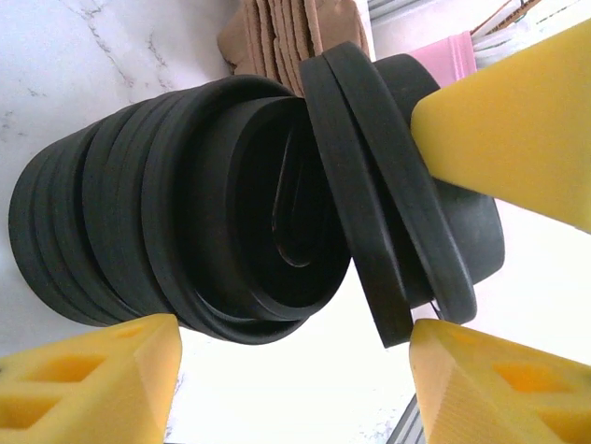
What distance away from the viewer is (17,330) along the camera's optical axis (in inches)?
5.09

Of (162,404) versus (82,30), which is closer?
(162,404)

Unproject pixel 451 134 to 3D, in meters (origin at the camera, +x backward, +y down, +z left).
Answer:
(-0.071, -0.017, -0.030)

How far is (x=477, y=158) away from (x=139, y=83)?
0.182 meters

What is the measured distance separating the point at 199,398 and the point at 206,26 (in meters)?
0.237

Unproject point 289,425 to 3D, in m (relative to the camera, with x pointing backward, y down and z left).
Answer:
(-0.267, 0.149, 0.004)

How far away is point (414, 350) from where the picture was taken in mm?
93

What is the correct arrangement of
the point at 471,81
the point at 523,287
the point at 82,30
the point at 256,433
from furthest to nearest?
1. the point at 523,287
2. the point at 256,433
3. the point at 82,30
4. the point at 471,81

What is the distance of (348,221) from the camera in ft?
0.249

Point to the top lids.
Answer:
[387,185]

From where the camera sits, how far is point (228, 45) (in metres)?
0.251

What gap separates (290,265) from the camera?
105 mm

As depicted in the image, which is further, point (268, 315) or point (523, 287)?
point (523, 287)

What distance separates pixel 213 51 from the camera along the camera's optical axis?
0.829ft

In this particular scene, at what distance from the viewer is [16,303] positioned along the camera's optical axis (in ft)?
0.427

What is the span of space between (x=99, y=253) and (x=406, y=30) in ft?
2.542

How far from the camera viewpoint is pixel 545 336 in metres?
0.590

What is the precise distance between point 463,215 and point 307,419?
26.3 cm
